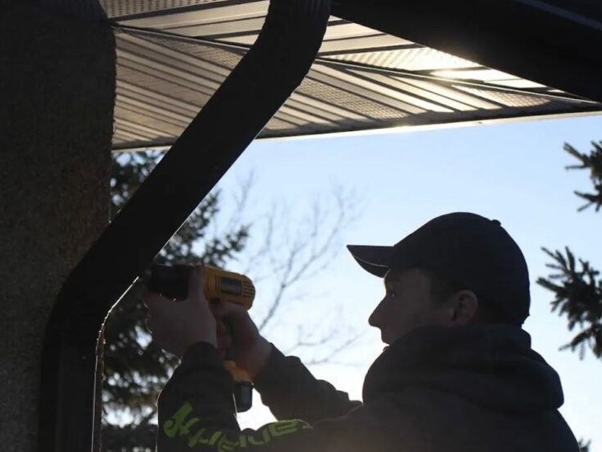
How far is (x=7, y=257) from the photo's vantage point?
2737mm

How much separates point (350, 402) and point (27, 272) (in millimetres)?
1101

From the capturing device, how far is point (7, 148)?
280 cm

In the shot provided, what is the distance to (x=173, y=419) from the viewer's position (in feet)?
8.08

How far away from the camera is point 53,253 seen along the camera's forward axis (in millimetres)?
2842

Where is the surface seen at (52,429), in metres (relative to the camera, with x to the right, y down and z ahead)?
(-0.63, 0.52, 2.72)

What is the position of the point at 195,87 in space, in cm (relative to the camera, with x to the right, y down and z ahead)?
(-38, -49, 386)

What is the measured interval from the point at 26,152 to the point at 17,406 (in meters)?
0.66

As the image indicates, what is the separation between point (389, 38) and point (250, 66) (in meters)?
0.89

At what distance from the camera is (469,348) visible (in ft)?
7.94

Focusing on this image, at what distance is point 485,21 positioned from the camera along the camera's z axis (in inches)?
104

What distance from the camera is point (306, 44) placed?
2.20 metres

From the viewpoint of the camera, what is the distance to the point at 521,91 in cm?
330

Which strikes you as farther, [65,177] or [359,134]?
[359,134]

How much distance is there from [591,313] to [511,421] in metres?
9.57

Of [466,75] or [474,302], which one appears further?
[466,75]

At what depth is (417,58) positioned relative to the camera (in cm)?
326

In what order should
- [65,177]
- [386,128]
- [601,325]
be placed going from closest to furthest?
1. [65,177]
2. [386,128]
3. [601,325]

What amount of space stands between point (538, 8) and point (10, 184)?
4.59ft

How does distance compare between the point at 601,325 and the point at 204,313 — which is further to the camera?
the point at 601,325

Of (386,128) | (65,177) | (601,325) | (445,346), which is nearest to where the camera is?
(445,346)

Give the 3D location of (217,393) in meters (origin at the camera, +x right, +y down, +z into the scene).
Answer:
(-0.20, 0.39, 2.50)

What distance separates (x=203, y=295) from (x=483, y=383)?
76 cm
